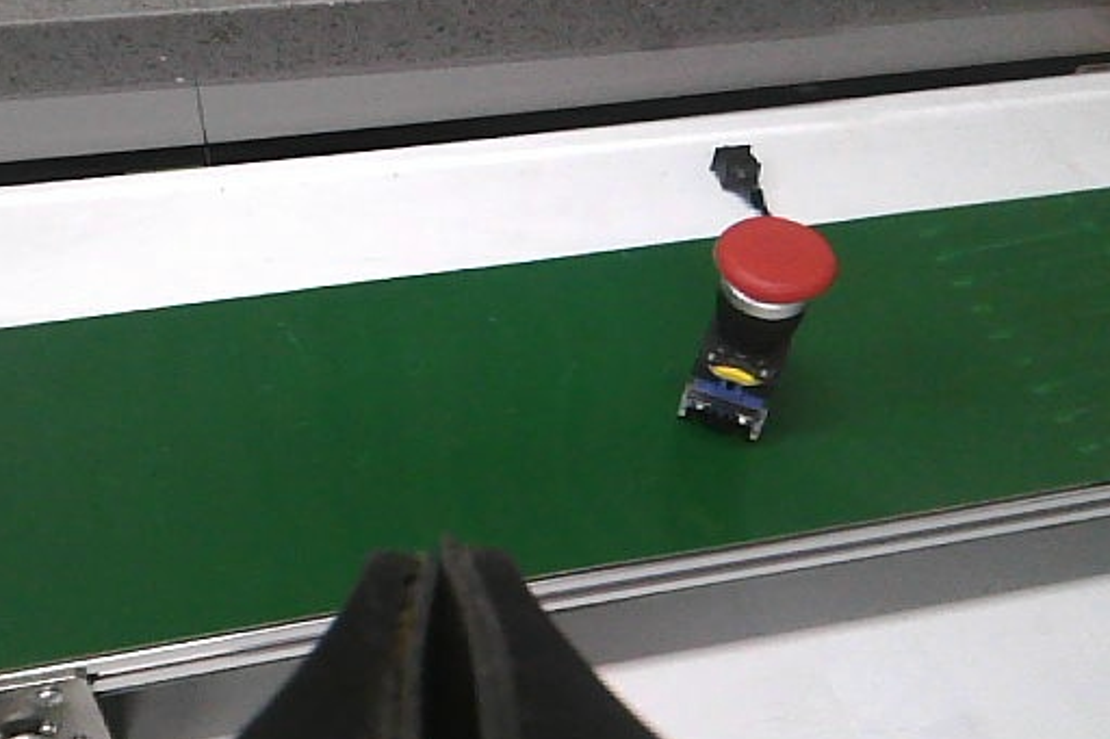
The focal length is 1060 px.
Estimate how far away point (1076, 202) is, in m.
0.475
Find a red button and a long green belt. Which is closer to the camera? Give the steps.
Red button: pixel (777, 261), depth: about 33.3 cm
Long green belt: pixel (55, 490), depth: about 36.8 cm
Depths: 33.3 < 36.8
Answer: red button
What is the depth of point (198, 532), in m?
0.358
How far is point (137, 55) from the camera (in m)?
0.532
